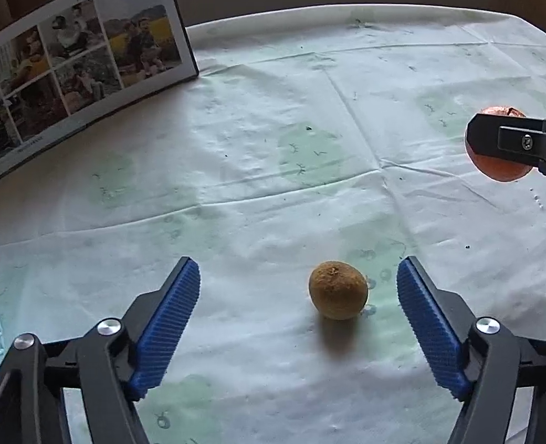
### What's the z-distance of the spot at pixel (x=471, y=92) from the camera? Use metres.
0.245 metres

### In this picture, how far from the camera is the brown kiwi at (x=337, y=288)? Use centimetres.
13.5 centimetres

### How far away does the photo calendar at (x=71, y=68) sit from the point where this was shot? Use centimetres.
25.3 centimetres

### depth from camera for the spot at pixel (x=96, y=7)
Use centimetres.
23.4 centimetres

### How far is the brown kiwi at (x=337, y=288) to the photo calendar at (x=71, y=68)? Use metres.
0.316 metres

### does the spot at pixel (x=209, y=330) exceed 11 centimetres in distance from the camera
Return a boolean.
True

